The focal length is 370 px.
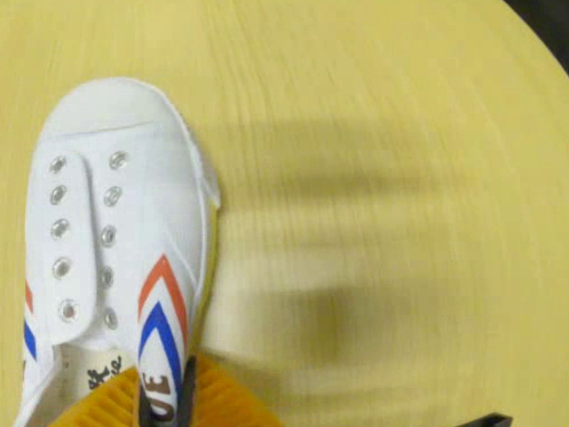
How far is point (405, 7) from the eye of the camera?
0.936 ft

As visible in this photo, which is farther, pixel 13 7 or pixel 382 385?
pixel 13 7

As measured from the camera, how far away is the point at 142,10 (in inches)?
9.88

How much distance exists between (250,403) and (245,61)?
0.229 meters

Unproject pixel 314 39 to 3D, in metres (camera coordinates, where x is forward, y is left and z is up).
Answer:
(0.249, -0.032, 0.146)

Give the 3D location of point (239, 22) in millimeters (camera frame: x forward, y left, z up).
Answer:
(250, 22, 169)

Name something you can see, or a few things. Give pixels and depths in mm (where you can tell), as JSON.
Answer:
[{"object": "white canvas shoe", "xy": [112, 226]}, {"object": "wooden table", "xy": [394, 144], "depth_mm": 219}]

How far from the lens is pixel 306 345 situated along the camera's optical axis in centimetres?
17.1

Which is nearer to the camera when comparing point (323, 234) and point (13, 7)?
point (323, 234)

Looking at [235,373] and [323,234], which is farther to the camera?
[323,234]

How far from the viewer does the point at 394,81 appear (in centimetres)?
24.0

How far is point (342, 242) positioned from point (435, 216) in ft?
0.207

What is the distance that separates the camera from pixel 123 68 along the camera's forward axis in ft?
0.734

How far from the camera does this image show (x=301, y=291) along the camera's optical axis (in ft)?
0.592

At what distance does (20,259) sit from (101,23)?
9.10 inches

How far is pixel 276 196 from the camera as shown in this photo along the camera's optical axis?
0.197 meters

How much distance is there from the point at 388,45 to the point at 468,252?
0.599 feet

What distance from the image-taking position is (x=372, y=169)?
21.1 centimetres
